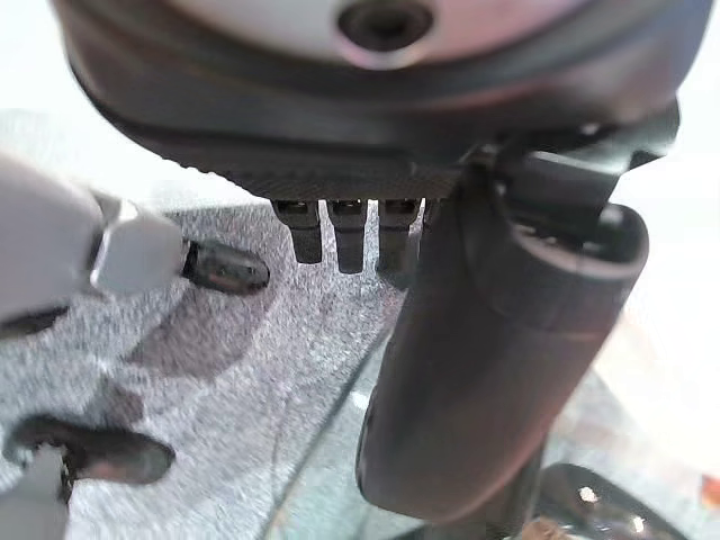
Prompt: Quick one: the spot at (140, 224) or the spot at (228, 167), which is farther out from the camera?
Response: the spot at (140, 224)

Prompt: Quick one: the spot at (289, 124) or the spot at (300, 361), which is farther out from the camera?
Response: the spot at (300, 361)

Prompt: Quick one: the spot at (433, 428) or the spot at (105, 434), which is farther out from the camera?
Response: the spot at (105, 434)

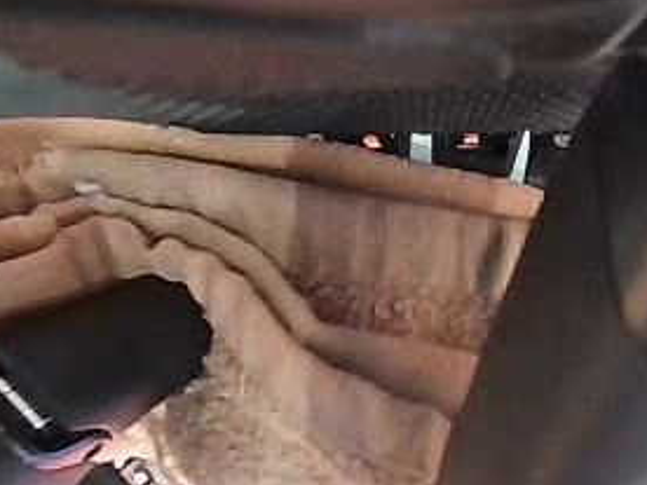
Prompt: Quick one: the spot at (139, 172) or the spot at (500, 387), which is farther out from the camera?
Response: the spot at (139, 172)

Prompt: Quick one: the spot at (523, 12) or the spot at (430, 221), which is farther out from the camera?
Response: the spot at (430, 221)

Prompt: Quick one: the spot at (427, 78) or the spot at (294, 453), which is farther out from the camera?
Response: the spot at (294, 453)

